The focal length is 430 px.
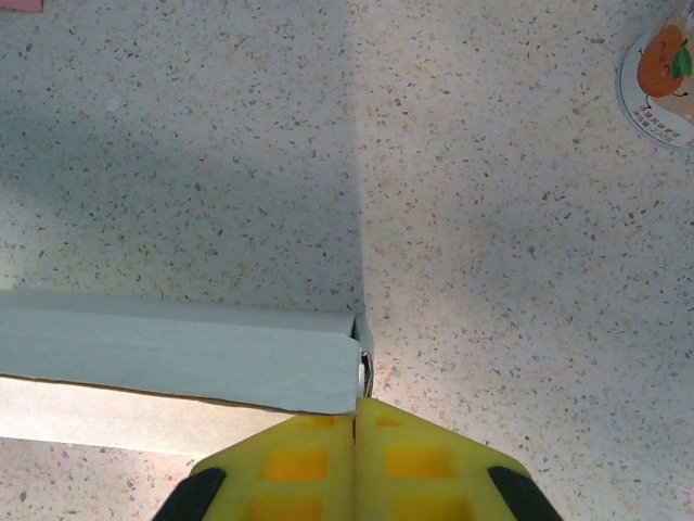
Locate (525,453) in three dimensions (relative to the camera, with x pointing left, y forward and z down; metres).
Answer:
(-0.093, 0.223, 0.099)

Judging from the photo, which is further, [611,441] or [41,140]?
[41,140]

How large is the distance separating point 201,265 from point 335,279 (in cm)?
7.6

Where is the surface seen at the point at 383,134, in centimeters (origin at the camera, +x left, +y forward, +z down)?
(-2.0, 24.1, -7.4)

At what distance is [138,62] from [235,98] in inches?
2.51

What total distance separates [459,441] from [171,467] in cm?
20.8

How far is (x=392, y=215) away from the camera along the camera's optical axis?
23.6cm

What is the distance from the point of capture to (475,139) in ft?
0.783

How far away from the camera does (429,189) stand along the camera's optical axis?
0.777 feet

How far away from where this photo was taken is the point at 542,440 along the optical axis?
0.223m

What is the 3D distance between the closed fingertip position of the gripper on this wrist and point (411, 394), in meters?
0.142

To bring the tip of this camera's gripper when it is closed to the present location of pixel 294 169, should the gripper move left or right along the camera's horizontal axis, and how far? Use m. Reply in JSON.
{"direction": "left", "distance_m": 0.032}

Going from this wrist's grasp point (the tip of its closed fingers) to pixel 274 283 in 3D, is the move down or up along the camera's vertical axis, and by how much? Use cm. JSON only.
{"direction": "up", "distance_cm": 2.4}

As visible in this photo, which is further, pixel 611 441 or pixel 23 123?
pixel 23 123

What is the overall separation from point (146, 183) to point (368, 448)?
22.3 centimetres

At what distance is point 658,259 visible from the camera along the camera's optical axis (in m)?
0.230

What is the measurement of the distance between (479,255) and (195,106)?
183 mm

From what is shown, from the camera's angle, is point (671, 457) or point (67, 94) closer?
point (671, 457)

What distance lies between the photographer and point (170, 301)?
0.771 ft

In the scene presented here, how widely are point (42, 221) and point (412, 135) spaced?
0.218m

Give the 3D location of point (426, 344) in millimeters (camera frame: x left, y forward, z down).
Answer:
(-42, 229, 43)

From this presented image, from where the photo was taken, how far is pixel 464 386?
0.744ft

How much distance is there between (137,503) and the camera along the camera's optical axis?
8.89 inches

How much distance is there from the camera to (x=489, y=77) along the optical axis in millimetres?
242

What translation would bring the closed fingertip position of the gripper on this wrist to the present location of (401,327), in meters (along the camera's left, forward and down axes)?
(-0.027, 0.137, -0.001)
